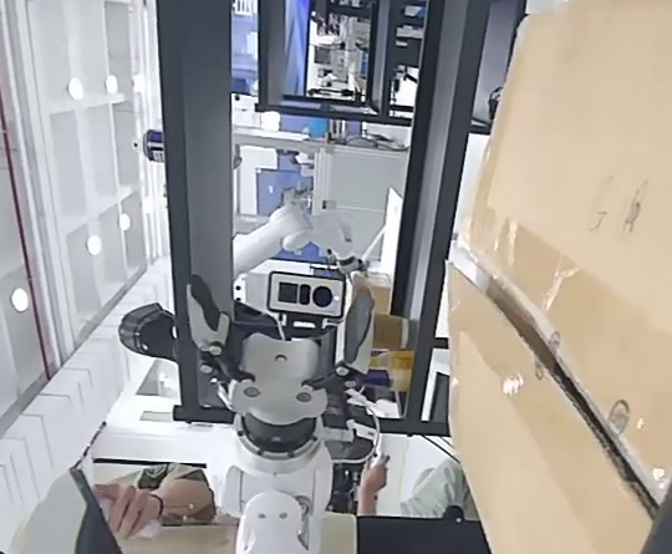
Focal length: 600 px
sensor-to-spot at pixel (626, 127) distance (centimetres): 16.5
sensor-to-spot at pixel (589, 476) distance (centimetres): 15.1
sensor-to-spot at pixel (182, 544) distance (centimetres): 84.4
sensor-to-spot at pixel (583, 326) distance (centimetres): 16.7
sensor-to-spot at pixel (662, 443) distance (centimetres): 11.9
